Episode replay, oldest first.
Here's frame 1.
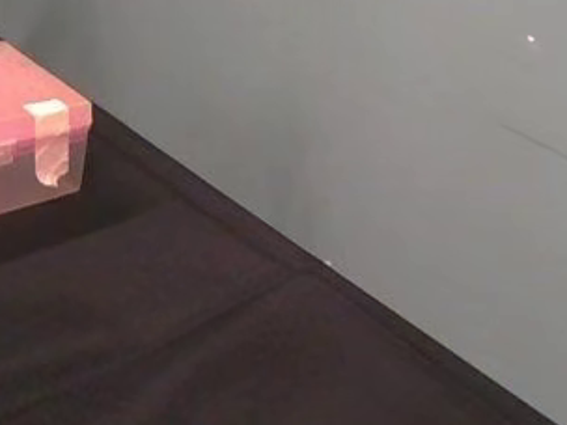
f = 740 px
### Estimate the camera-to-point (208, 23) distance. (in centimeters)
90.6 cm

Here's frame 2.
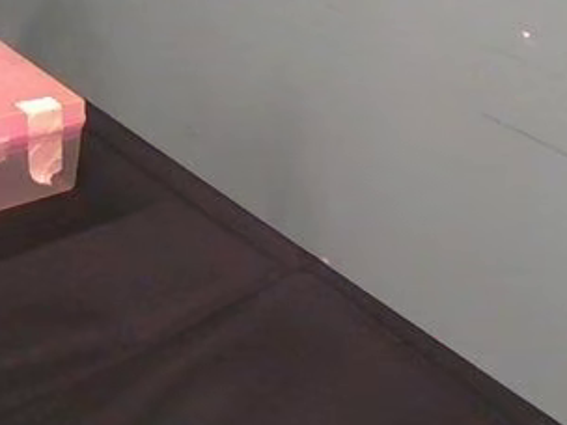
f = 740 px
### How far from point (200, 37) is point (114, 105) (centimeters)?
22.1 cm

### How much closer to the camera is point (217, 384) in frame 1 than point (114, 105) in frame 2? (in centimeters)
75.3 cm

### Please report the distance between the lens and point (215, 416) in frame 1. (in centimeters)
31.1 cm

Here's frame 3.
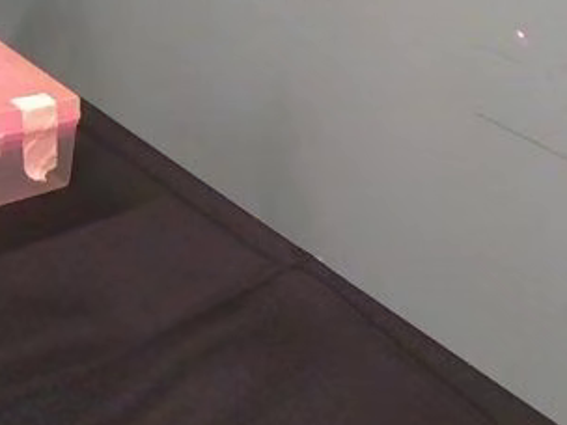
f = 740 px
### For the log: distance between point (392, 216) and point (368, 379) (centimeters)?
48.1 cm

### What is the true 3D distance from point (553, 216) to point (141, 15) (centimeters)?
58.7 cm

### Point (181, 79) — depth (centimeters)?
95.9 cm

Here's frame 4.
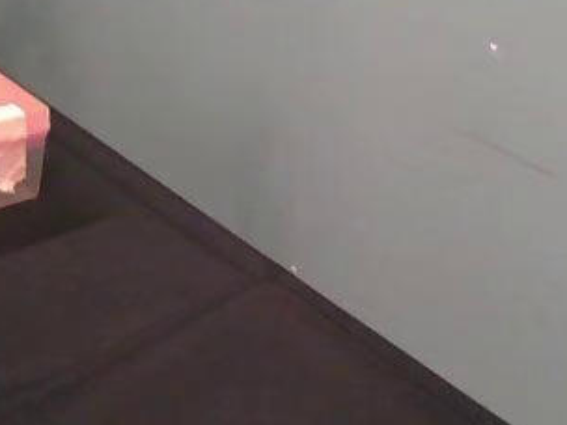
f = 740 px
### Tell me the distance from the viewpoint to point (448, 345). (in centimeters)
79.4 cm

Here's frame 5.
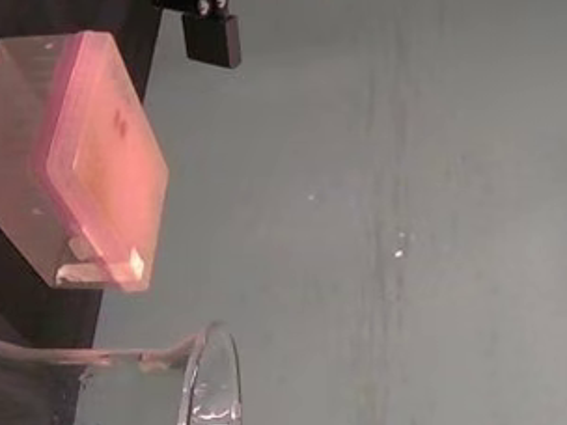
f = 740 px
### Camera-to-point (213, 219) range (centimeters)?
93.1 cm

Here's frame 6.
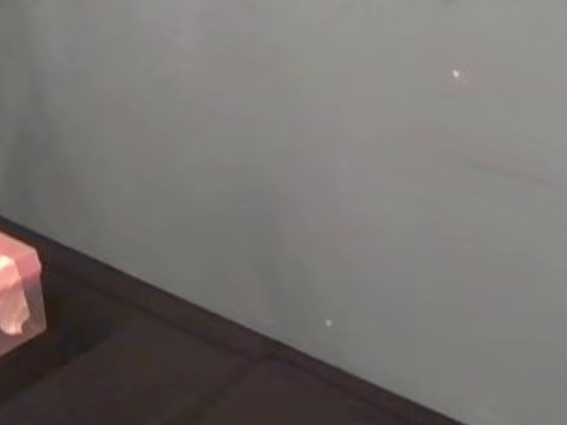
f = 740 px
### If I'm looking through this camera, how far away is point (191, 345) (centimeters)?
43.4 cm

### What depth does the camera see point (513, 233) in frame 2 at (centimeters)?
71.9 cm

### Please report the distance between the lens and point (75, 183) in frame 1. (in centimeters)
40.9 cm

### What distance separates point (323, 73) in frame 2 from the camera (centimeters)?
81.2 cm

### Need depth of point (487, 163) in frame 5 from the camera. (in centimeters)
92.5 cm

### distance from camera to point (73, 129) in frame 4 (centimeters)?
47.9 cm

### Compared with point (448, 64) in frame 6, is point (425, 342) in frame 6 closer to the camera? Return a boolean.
false

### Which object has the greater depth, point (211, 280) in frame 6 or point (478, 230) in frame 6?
point (211, 280) in frame 6

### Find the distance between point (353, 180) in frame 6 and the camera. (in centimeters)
80.7 cm

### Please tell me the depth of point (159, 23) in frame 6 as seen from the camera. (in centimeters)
88.6 cm

